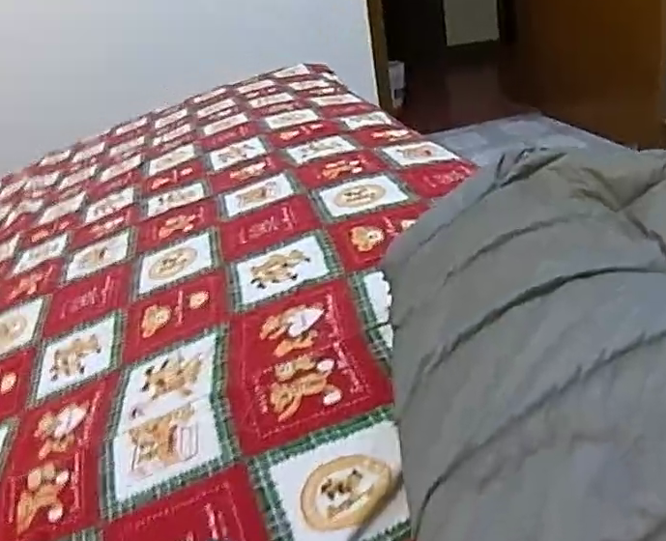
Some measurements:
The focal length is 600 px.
<question>Which is nearest the camera out of pixel (444,93) and pixel (490,449)?
Options: pixel (444,93) | pixel (490,449)</question>
<answer>pixel (490,449)</answer>
<question>How big is the depth gap between pixel (87,248) and pixel (305,387)?
Options: 0.15 m | 0.07 m | 0.33 m | 0.03 m</question>
<answer>0.33 m</answer>
<question>How far back from the lens is pixel (384,147)?
Options: 0.76 m | 0.29 m | 0.18 m | 0.47 m</question>
<answer>0.76 m</answer>
<question>Depth comparison between pixel (78,113) and pixel (486,86): which is farther?
Options: pixel (78,113) | pixel (486,86)</question>
<answer>pixel (486,86)</answer>
<question>I need the actual distance from pixel (78,113) to pixel (490,449), not the on-screen one.
Options: 8.64 m | 1.37 m | 4.68 m | 2.54 m</question>
<answer>2.54 m</answer>
<question>How far are pixel (305,387) and pixel (486,86) from each other?
Options: 1.90 m | 12.93 m | 6.82 m | 3.60 m</question>
<answer>3.60 m</answer>
